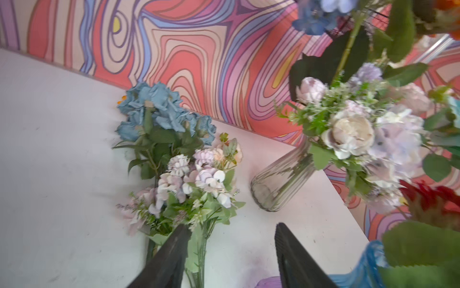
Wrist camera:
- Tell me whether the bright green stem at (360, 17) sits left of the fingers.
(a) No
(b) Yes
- a
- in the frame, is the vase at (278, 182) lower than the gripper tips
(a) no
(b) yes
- a
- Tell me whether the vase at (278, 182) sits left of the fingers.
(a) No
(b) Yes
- a
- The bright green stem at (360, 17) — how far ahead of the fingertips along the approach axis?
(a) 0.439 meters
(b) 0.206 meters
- b
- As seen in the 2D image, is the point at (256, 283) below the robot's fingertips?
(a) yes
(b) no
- a
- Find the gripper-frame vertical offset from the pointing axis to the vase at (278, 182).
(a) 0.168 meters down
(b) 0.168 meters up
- a
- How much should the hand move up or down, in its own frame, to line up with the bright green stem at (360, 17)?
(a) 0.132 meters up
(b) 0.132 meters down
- a
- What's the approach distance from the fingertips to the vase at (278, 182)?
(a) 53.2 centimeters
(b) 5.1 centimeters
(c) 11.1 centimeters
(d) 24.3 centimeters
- d
